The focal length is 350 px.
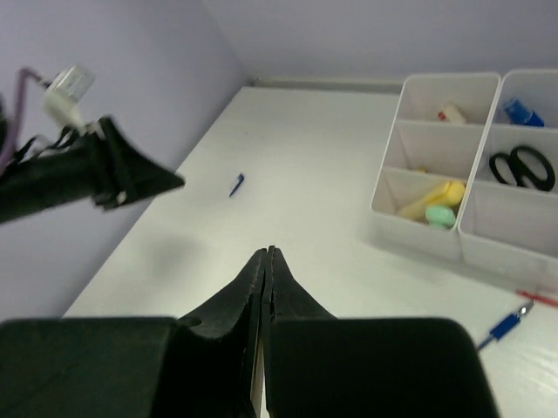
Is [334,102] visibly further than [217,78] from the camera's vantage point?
No

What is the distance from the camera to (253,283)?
0.334 ft

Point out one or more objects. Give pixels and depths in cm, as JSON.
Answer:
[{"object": "pale-green tube", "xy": [441, 215], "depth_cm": 29.8}, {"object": "blue pen", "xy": [504, 326], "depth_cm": 32.3}, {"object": "yellow tube", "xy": [432, 198], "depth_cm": 35.0}, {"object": "small eraser", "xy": [451, 114], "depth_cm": 36.9}]

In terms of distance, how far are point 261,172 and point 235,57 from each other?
36.5cm

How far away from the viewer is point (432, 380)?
0.030m

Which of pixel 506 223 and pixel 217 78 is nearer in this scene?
pixel 506 223

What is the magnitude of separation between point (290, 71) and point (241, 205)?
353 mm

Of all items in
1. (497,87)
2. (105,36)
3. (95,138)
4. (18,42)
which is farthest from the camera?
(105,36)

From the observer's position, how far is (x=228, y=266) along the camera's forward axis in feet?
1.770

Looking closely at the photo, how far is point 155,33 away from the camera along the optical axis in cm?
68.0

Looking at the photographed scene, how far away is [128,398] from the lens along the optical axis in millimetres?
29

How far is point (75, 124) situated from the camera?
14.32 inches

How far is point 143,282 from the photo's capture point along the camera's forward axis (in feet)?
2.023

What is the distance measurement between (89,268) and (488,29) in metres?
0.814

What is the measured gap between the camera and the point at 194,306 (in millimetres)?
527

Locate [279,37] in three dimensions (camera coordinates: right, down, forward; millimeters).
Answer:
(-2, -352, 690)

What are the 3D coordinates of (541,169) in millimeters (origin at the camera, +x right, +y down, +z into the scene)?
(239, -39, 311)

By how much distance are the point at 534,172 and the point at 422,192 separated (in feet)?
0.333
